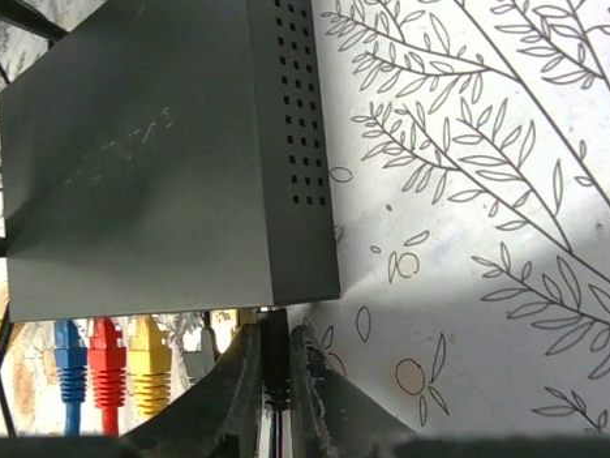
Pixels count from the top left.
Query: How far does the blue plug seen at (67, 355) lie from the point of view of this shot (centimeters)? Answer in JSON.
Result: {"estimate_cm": 21.5}
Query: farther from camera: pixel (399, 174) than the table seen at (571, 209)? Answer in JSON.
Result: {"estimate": true}
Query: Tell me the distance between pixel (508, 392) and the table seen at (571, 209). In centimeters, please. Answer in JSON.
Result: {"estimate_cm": 3.9}
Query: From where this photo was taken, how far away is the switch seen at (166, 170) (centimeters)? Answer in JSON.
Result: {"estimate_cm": 15.4}
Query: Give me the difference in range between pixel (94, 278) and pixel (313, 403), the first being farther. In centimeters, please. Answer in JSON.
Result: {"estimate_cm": 9.3}
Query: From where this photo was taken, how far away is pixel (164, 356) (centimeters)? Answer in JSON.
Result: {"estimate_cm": 18.1}
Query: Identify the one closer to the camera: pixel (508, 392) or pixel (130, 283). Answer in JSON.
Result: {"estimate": "pixel (508, 392)"}
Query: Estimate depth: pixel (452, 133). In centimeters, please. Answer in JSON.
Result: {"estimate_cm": 12.8}
